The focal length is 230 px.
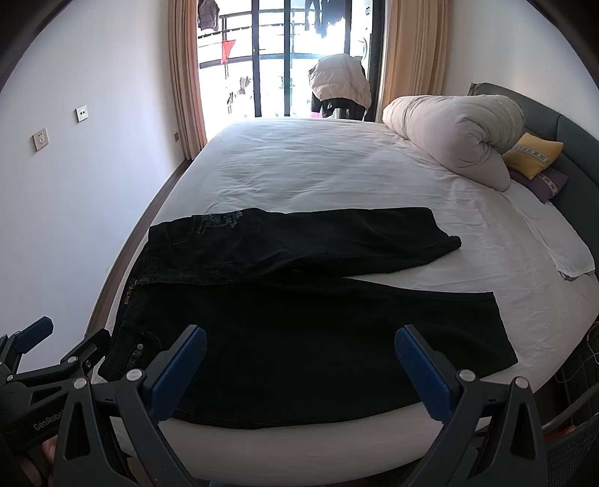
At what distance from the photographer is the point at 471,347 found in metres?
0.286

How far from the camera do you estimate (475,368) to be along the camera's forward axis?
0.256 metres

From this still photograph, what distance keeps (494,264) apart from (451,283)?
199mm

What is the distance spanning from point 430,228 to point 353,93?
5.815 ft

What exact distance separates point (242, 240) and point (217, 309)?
0.154 meters

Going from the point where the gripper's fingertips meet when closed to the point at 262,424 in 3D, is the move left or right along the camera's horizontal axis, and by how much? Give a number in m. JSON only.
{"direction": "left", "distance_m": 0.045}

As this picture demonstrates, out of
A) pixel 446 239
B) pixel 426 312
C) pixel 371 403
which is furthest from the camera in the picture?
pixel 446 239

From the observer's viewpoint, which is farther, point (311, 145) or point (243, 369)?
point (311, 145)

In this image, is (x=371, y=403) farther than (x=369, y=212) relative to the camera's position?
No

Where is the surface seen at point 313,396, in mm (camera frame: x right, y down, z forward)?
(19, 178, 255)

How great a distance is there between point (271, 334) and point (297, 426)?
0.137m

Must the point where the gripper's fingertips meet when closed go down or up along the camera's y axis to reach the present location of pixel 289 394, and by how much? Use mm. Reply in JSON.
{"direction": "down", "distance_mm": 138}

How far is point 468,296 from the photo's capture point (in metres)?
0.361

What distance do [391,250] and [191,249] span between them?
15.74 inches

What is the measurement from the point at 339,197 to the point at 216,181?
37.2cm

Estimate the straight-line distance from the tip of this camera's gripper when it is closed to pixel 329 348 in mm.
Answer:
202

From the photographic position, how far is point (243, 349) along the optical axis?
0.977 feet

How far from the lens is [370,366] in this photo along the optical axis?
11.12 inches

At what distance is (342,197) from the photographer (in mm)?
590

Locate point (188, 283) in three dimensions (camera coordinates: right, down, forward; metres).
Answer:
(-0.191, 0.047, 0.368)

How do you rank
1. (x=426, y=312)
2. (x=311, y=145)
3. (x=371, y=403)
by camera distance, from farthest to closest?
1. (x=311, y=145)
2. (x=426, y=312)
3. (x=371, y=403)

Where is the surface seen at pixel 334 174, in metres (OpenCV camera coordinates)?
(0.116, -0.265, 0.699)

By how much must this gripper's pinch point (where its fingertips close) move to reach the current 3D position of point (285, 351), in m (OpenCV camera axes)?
(-0.019, 0.094, 0.170)

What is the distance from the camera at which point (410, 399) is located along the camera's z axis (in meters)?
0.244

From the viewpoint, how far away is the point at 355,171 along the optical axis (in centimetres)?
71.7

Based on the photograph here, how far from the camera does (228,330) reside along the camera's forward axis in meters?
0.317
